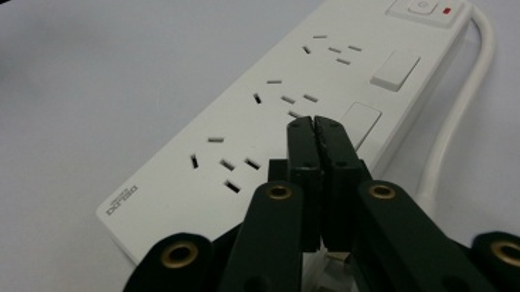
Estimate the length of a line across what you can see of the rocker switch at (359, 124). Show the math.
Physical size ≈ 1.3 cm
Edge pixels: (346, 115), (369, 131)
Size in pixels = sqrt((369 - 346)^2 + (131 - 115)^2) = 28 px
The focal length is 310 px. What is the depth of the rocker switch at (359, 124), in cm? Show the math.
Distance from the camera = focal length * physical size / size in pixels = 310 * 1.3 / 28 = 14.4 cm
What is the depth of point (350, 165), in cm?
7.6
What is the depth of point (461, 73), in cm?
18.1
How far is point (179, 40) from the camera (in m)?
0.246
